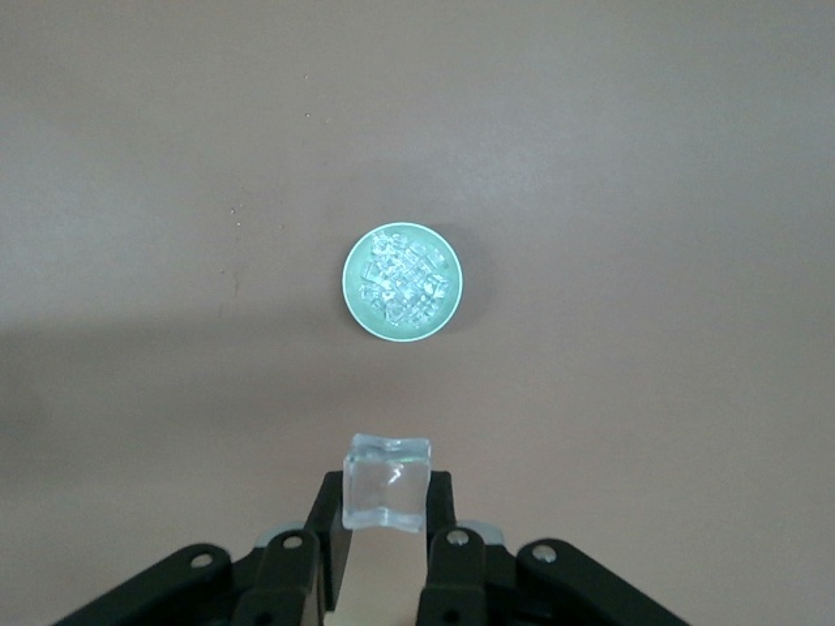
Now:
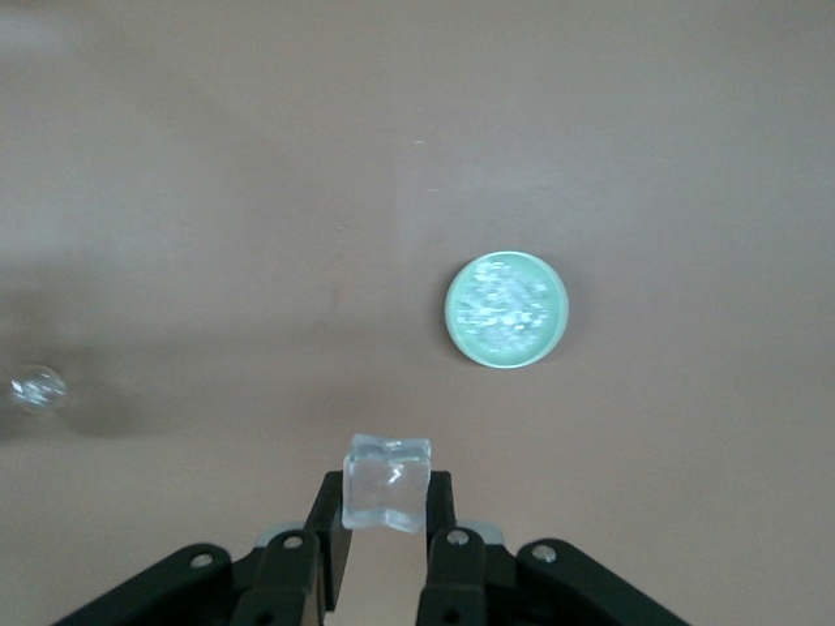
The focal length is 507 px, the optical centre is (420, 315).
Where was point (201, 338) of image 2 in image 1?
[106, 329]
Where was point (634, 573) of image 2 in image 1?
[558, 535]
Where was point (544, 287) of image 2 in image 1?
[442, 257]
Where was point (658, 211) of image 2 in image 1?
[557, 172]
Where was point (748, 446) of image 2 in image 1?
[663, 405]
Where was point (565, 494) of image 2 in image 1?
[484, 463]
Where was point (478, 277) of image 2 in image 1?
[376, 250]
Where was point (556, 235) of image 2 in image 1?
[455, 203]
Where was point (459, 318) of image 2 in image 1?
[360, 294]
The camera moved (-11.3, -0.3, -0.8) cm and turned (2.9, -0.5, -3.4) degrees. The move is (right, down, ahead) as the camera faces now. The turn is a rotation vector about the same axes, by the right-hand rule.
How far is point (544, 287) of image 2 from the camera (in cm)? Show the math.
Match in image 1: (442, 257)
Lens distortion: small
With the camera's turn undone = (442, 257) rotated by (-2.9, 0.5, 3.4) degrees = (449, 284)
Shift in x = 449 - 544 = -95 px
Pixels from centre = 449 - 420 = 29 px
Depth = (focal length * move right - pixels from centre * move ahead) / shift = (507 * (-11.3) - 29 * (-0.8)) / (-95) = (-5729.1 - (-23.2)) / (-95) = -5705.9 / (-95) = 60.1 cm
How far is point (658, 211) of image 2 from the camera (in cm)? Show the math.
Match in image 1: (557, 172)
Lens distortion: small
With the camera's turn undone = (557, 172) rotated by (-2.9, 0.5, 3.4) degrees = (567, 207)
Shift in x = 567 - 658 = -91 px
Pixels from centre = 567 - 420 = 147 px
Depth = (focal length * move right - pixels from centre * move ahead) / shift = (507 * (-11.3) - 147 * (-0.8)) / (-91) = (-5729.1 - (-117.6)) / (-91) = -5611.5 / (-91) = 61.7 cm
